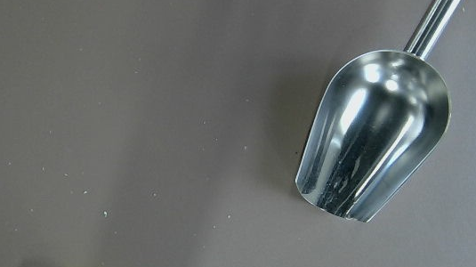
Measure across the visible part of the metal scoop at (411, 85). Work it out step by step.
Physical size ≈ 7.8 cm
Opposite edges: (372, 51), (449, 119)
Apparent size = √((449 - 372)² + (119 - 51)²) = 103 px
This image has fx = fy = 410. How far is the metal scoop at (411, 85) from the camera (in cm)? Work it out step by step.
Depth = focal length × physical size / apparent size = 410 × 7.8 / 103 = 31.0 cm
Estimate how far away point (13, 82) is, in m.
0.384
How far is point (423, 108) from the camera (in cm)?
32.3
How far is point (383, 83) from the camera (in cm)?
33.1
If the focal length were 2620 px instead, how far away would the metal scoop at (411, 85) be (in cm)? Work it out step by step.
Depth = focal length × physical size / apparent size = 2620 × 7.8 / 103 = 198.4 cm
